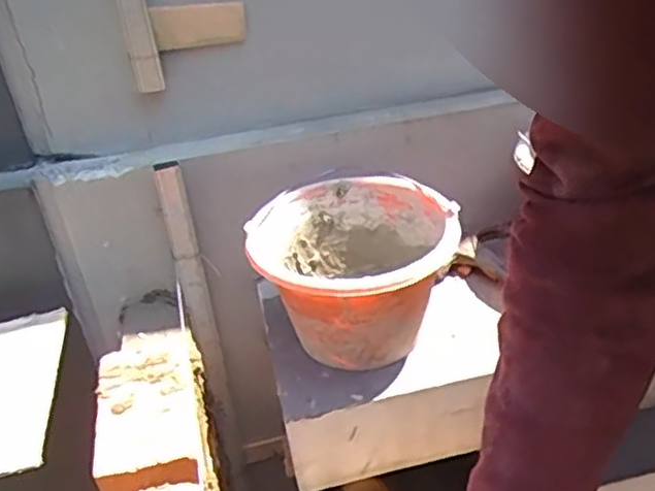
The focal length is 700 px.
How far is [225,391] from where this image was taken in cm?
108.3

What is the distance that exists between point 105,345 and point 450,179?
0.555 meters

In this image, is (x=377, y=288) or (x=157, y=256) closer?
(x=377, y=288)

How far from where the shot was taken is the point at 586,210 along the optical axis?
34.9 cm

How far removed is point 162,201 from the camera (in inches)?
35.00

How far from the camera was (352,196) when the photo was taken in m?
0.915

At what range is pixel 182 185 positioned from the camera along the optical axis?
0.895m

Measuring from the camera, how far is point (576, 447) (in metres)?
0.363

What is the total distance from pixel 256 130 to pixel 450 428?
1.521 feet

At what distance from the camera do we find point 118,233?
916 mm

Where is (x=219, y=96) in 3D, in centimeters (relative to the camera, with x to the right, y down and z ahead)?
(-14.4, -19.8, 92.3)

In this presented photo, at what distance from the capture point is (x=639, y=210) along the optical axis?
34.5cm

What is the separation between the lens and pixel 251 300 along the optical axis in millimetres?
1044

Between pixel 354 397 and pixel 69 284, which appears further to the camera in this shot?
pixel 69 284

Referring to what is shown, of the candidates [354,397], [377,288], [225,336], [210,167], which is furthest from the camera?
[225,336]

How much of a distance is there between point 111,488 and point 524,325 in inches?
17.65

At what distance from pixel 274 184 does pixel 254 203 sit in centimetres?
4.1

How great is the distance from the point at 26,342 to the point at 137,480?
31.1 cm

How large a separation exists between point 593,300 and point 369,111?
68.4 cm

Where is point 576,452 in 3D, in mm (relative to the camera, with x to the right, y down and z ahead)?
(130, 108, 363)

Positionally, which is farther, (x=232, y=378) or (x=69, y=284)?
(x=232, y=378)

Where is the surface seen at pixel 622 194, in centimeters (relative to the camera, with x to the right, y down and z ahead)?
(14.6, -2.5, 34.5)

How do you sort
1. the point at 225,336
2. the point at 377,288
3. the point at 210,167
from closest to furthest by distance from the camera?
the point at 377,288 < the point at 210,167 < the point at 225,336
